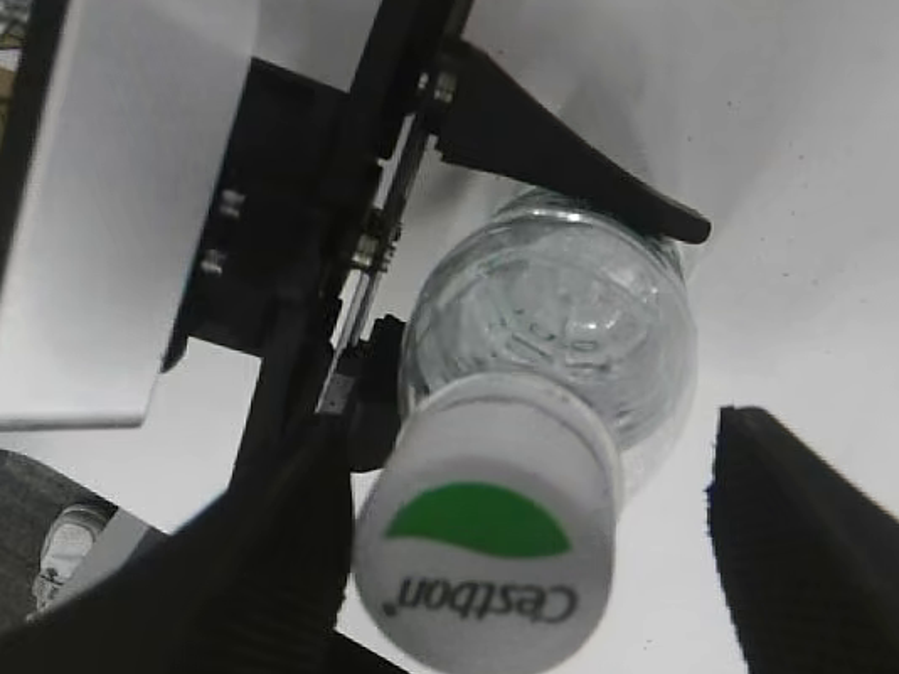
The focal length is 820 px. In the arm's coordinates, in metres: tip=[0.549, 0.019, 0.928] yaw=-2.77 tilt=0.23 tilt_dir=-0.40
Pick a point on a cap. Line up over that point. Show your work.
Cap: at (485, 545)
Spot straight below the gripper: (535, 472)
Offset right in the image ~ -0.002 m
Offset up in the image ~ 0.006 m (measured in the arm's xy plane; from this camera angle, the point appears below the landing spot)
Image right, in the arm's axes = (cos(yaw), sin(yaw)) = (cos(-2.77), sin(-2.77)) = (-0.932, -0.363)
Image up, in the arm's axes = (-sin(yaw), cos(yaw)) = (0.363, -0.932)
Move = offset right * image right + offset up * image up = -0.002 * (-0.932, -0.363) + 0.006 * (0.363, -0.932) = (0.004, -0.005) m
New position = tip + move = (0.549, 0.019) + (0.004, -0.005) = (0.553, 0.014) m
Length of the move = sqrt(0.004**2 + (-0.005)**2) = 0.006 m
Already lined up (within 0.02 m)? 0.006 < 0.02, so yes
